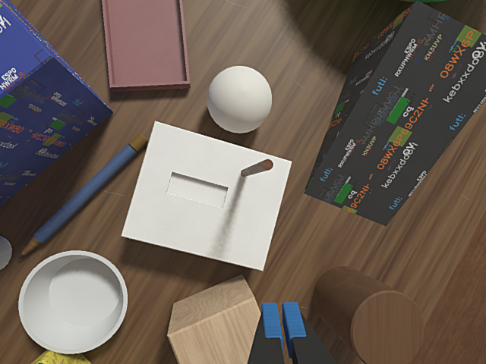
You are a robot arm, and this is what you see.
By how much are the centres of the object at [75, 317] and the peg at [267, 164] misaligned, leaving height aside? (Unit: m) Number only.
0.131
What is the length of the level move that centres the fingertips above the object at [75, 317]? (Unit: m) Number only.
0.105
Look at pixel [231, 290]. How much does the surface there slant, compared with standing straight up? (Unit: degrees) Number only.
0
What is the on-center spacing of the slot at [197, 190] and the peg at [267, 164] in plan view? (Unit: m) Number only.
0.032
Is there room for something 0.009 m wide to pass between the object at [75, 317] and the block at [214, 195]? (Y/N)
Y
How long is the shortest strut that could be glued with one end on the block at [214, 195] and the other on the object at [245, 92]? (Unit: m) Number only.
0.009
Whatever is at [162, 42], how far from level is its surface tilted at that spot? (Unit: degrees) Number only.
0
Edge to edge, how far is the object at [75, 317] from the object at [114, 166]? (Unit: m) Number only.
0.015
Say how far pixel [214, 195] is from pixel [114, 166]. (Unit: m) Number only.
0.071
